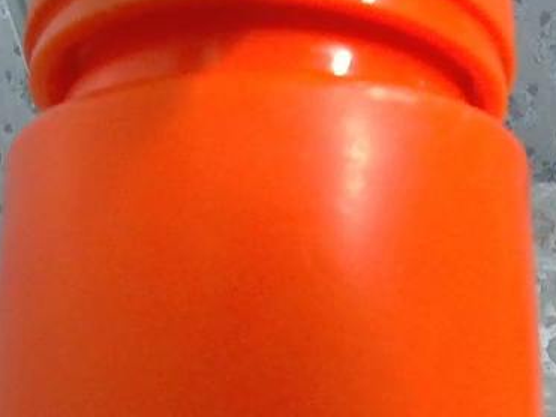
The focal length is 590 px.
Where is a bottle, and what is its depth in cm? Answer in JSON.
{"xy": [263, 392], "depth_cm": 4.5}
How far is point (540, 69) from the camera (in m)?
0.544
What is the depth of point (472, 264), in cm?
5.1
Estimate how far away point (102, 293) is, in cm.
4.9
